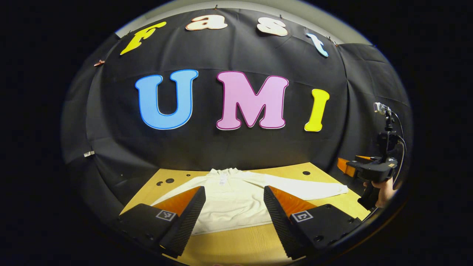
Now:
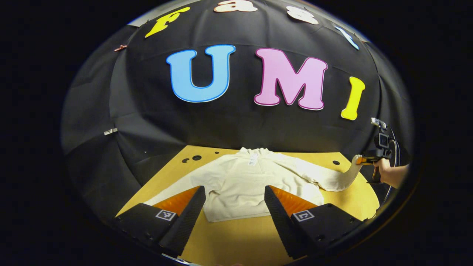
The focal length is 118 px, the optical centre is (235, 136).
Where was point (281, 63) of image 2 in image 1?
[241, 86]
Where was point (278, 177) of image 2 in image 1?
[248, 194]
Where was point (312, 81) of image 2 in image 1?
[272, 101]
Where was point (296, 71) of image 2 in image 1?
[256, 93]
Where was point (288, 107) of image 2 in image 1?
[249, 129]
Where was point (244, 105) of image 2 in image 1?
[208, 130]
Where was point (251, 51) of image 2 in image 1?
[213, 75]
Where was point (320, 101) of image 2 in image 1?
[282, 119]
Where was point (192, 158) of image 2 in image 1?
[165, 181]
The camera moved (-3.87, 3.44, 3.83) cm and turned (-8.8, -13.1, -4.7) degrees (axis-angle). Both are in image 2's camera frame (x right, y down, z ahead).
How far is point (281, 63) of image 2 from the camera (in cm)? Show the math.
Same point in image 1: (241, 86)
Lens distortion: too large to triangulate
Depth ≈ 37.4 cm
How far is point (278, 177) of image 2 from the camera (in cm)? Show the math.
Same point in image 1: (248, 194)
Lens distortion: too large to triangulate
Depth ≈ 47.2 cm
